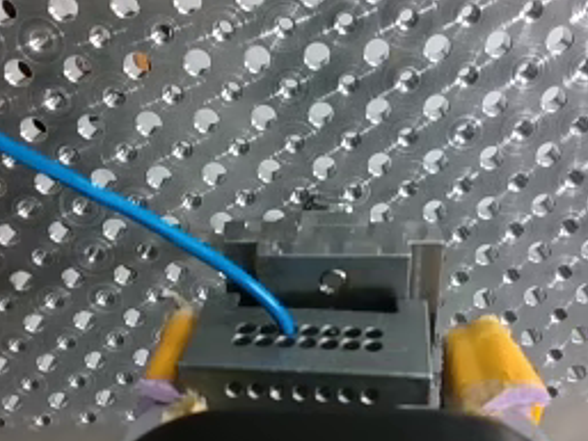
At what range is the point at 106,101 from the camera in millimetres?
241

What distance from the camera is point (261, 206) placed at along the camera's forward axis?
256mm

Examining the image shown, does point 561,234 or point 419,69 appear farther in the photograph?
point 561,234

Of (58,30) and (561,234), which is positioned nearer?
(58,30)

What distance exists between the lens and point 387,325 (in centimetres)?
11.6

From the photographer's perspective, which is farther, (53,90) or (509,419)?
(53,90)

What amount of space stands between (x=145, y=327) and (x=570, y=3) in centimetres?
19.8

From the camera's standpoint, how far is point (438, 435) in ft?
0.267

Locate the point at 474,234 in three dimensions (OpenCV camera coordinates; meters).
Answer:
(0.069, 0.005, 0.258)

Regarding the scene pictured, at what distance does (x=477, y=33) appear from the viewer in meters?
0.225

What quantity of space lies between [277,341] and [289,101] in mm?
138

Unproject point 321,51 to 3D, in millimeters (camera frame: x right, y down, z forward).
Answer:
(9, -56, 230)

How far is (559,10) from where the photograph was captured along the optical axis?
0.725ft

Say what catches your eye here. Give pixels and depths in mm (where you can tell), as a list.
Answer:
- blue cable (51, 167)
- perforated table (582, 113): 236 mm
- metal holder (332, 268): 120 mm
- grey connector (305, 355): 111 mm

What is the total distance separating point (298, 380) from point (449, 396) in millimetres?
27

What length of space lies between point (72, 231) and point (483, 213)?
0.155 metres

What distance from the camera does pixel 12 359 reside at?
0.291 meters

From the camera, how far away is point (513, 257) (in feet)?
0.858
